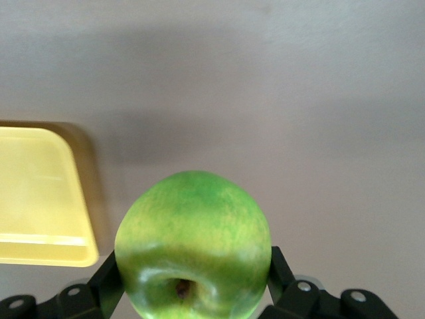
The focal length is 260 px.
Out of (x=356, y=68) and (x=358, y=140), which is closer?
(x=356, y=68)

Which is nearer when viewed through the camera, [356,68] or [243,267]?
[243,267]

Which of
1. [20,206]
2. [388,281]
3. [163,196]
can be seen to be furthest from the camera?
[388,281]

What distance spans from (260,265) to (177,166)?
11.06 inches

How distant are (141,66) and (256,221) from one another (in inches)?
10.63

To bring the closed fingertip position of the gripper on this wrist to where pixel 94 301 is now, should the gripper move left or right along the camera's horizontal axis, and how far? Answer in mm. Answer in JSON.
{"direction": "left", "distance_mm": 37}

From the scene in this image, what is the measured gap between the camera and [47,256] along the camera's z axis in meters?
0.459

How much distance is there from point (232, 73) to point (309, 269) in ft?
1.258

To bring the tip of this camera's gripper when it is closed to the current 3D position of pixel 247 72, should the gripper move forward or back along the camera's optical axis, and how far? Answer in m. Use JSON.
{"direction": "forward", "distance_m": 0.156}

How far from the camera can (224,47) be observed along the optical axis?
30.7 cm

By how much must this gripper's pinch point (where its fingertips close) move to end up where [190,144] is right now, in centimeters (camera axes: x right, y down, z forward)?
(-2.2, -8.3, 20.5)

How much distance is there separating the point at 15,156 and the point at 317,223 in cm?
48.8

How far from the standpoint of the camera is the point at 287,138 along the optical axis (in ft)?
1.173

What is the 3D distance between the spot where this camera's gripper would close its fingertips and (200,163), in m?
0.226

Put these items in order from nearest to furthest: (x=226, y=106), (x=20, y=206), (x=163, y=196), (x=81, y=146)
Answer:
(x=163, y=196), (x=226, y=106), (x=81, y=146), (x=20, y=206)

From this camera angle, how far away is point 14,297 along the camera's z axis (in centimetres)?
10.0

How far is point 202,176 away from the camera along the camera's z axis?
0.441 ft

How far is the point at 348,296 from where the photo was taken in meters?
0.098

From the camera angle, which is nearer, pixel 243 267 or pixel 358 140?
pixel 243 267

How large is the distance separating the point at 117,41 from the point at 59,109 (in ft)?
0.420

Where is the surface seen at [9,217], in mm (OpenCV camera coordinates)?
(-360, 100, 446)

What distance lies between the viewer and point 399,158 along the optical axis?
364mm

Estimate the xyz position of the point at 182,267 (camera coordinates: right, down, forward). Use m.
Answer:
(-0.014, 0.046, 0.109)

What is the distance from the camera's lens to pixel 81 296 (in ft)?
0.337

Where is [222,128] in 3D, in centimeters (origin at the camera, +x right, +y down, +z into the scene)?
(1.1, -4.4, 35.5)

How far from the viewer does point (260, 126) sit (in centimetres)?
35.2

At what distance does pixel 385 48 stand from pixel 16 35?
1.456 feet
